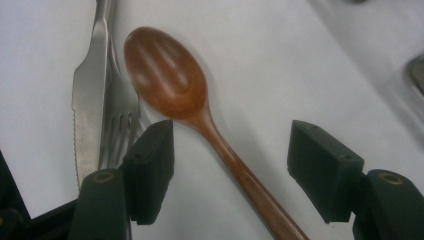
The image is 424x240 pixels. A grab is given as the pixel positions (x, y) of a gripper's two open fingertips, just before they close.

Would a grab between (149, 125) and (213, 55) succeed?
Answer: Yes

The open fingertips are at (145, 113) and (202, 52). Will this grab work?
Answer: Yes

